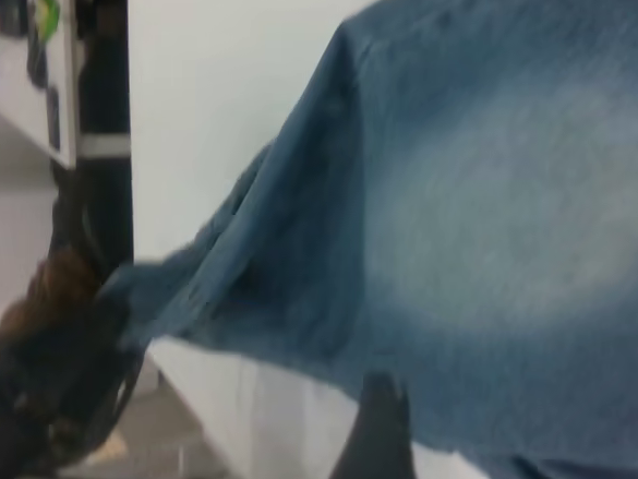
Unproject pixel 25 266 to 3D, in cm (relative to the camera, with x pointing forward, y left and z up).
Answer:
(294.4, 128.7, -12.0)

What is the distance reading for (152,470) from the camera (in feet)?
5.102

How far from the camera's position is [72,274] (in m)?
1.973

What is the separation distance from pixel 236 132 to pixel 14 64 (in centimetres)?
166.2

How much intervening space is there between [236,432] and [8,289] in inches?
103.54

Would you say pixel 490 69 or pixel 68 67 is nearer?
pixel 490 69

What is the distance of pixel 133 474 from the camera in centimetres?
155.5

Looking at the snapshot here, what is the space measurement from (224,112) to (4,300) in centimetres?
269.8

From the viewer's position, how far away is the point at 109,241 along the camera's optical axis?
75.71 inches

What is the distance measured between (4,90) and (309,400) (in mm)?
1995

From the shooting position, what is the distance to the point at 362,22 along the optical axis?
1.124 ft

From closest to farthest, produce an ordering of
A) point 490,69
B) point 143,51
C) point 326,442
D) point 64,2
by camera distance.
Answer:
point 490,69, point 326,442, point 143,51, point 64,2

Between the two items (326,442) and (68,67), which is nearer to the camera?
(326,442)

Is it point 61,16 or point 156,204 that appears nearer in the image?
point 156,204

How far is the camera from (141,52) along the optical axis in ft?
2.201

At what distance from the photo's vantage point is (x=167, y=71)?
2.037 feet

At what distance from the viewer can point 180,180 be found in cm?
62.7

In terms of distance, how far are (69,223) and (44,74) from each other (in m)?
0.563

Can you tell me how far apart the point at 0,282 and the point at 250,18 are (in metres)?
2.773

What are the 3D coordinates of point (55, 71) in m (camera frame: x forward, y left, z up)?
(1.552, 0.611, 0.389)

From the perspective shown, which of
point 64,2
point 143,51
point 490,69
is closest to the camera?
point 490,69

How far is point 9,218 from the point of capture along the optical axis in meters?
2.963

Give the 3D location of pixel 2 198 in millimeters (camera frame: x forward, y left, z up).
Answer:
(2975, 1401, 184)
